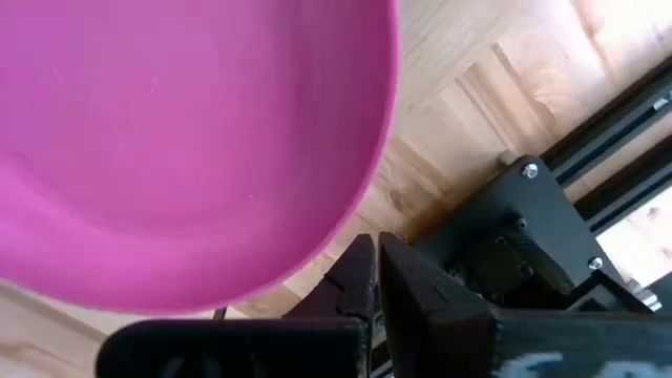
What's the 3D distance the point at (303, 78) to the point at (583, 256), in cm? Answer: 23.5 cm
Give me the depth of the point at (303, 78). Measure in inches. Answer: 6.2 in
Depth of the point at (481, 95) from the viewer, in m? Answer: 0.211 m
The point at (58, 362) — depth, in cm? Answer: 27.6 cm
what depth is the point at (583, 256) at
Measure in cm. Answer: 24.6 cm
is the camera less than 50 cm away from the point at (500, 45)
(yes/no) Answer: Yes
